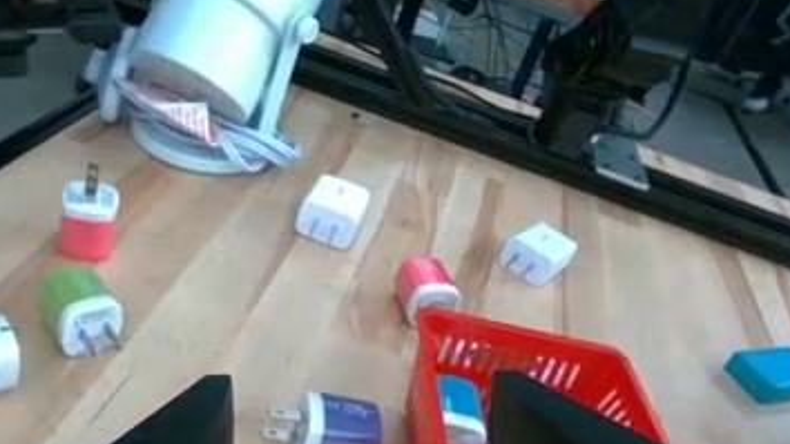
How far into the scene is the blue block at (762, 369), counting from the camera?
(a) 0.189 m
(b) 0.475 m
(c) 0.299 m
(b)
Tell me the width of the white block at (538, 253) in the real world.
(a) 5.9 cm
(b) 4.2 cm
(b)
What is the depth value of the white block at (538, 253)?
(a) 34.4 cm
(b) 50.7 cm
(b)
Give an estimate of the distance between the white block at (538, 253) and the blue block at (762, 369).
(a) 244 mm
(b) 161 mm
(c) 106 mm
(b)
